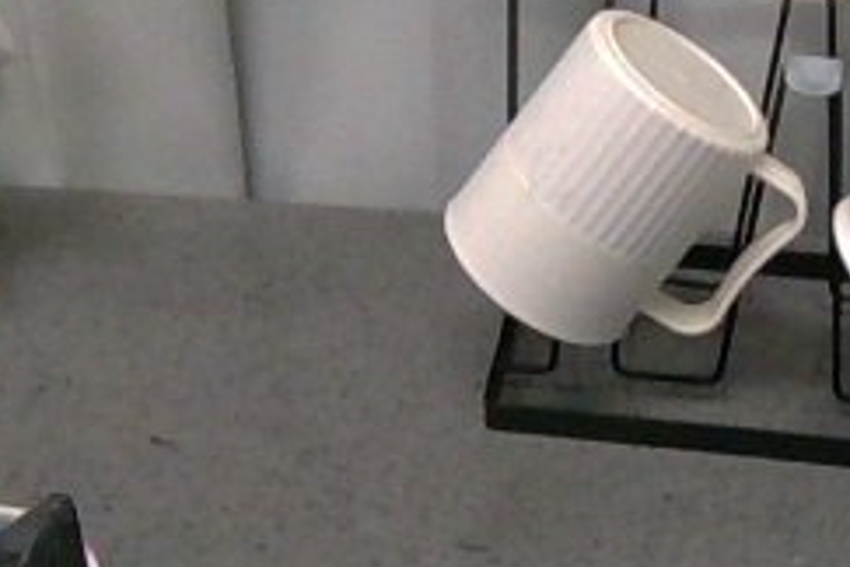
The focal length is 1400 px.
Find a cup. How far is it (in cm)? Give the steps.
Pixel: (634, 148)
Edge pixels: (537, 326), (731, 78)
Size in the image = sqrt((731 - 537)**2 + (326 - 78)**2) = 315 px
Actual size ~ 11.2 cm
Distance from the camera = focal length * actual size / size in the image = 1400 * 11.2 / 315 = 49.8 cm
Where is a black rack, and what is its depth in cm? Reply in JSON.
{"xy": [799, 379], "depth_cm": 56.7}
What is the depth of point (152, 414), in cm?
55.2
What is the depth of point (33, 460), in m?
0.53
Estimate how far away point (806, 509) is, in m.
0.51
